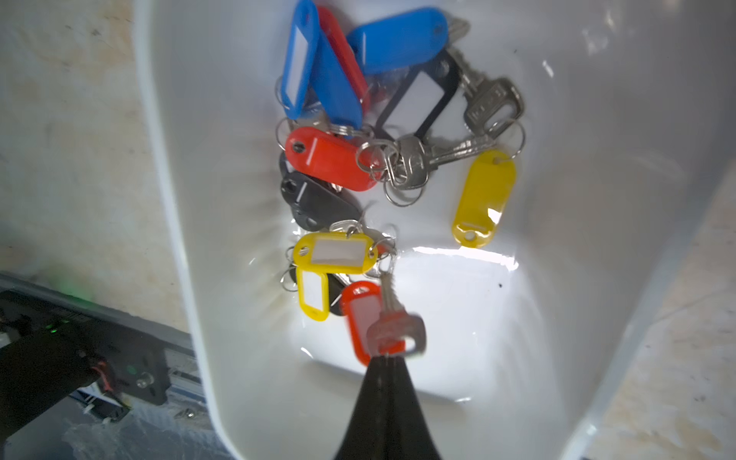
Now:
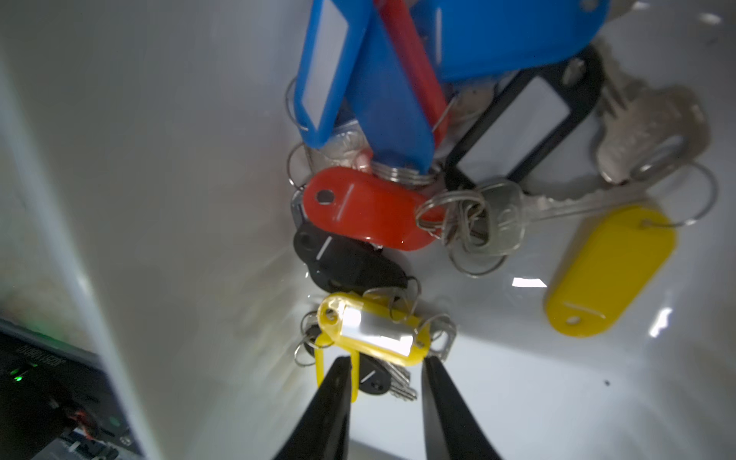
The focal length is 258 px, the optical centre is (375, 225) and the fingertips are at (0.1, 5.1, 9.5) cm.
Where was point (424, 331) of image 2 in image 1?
[374, 251]
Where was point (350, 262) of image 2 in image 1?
[320, 203]
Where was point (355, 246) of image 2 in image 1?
[323, 189]
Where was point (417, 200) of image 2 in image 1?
[356, 148]
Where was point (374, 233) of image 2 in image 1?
[333, 175]
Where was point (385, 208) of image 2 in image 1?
[338, 156]
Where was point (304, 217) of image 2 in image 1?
[287, 167]
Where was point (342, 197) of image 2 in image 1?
[310, 148]
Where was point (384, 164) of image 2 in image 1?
[334, 124]
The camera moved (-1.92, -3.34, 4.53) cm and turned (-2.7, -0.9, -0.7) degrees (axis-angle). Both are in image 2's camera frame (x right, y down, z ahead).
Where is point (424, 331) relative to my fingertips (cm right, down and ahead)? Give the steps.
In image 1: (374, 251)
Lens distortion: small
Without the rotation = (374, 251) rotated by (2.7, 0.9, 0.7) degrees = (378, 239)
Shift in y = 239 - 331 = -92 px
Pixels from centre = 239 - 225 = 14 px
Depth = (focal length * move down - pixels from centre * move ahead) / shift = (258 * (-3.34) - 14 * 4.53) / (-92) = (-861.72 - 63.42) / (-92) = -925.14 / (-92) = 10.1 cm
Right of the camera: about 1.9 cm
Down from the camera: about 3.9 cm
From the fingertips = (right, down, depth) - fingertips = (1.9, 3.9, 10.1) - (0.1, 5.1, 9.5) = (1.8, -1.2, 0.6) cm
Between the fingers? maybe
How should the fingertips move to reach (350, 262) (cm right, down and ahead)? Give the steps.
In image 1: (320, 203)
Lens distortion: small
Without the rotation = (320, 203) rotated by (2.7, 0.9, 0.7) degrees = (324, 190)
Shift in y = 190 - 262 = -72 px
Pixels from centre = 190 - 225 = -35 px
Depth = (focal length * move down - pixels from centre * move ahead) / shift = (258 * (-3.34) - (-35) * 4.53) / (-72) = (-861.72 - (-158.55)) / (-72) = -703.17 / (-72) = 9.8 cm
Right of the camera = (x - centre x) * depth / focal length = (350 - 375) * 9.8 / 258 = -0.9 cm
Down from the camera = (y - centre y) * depth / focal length = (262 - 225) * 9.8 / 258 = 1.4 cm
From the fingertips = (right, down, depth) - fingertips = (-0.9, 1.4, 9.8) - (0.1, 5.1, 9.5) = (-1.0, -3.7, 0.3) cm
Between the fingers? no
